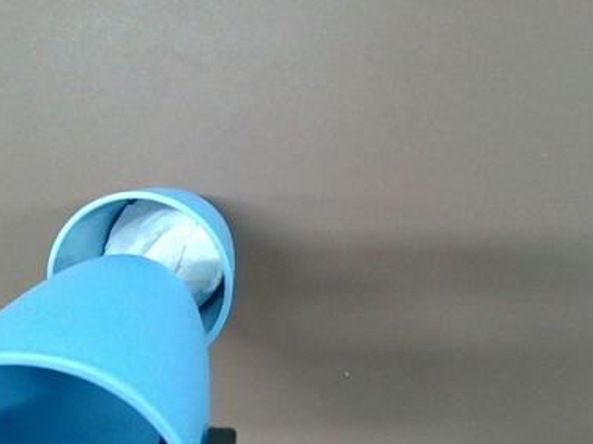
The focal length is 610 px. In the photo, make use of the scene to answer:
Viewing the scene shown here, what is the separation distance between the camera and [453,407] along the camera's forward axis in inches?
14.72

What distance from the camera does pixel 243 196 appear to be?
1.155 ft

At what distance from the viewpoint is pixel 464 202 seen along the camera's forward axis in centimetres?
35.5

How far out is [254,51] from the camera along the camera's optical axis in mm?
340

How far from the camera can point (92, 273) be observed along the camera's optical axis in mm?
190

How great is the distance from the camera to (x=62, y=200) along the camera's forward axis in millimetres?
350

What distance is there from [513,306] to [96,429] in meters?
0.253

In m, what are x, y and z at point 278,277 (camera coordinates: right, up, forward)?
(-0.011, -0.033, 0.360)

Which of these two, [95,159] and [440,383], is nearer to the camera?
[95,159]

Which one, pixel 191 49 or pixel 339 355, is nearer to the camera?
pixel 191 49

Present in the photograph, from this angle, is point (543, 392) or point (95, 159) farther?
point (543, 392)

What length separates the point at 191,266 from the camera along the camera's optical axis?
311 millimetres

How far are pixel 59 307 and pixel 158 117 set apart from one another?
0.683 ft

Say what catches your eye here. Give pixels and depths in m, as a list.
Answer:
- small matte light-blue plastic cup (51, 408): 0.200 m

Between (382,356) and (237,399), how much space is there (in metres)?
0.092

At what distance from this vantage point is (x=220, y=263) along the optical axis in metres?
0.308

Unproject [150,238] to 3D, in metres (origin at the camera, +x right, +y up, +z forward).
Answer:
(-0.076, -0.009, 0.311)

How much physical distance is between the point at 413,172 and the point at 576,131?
3.54 inches
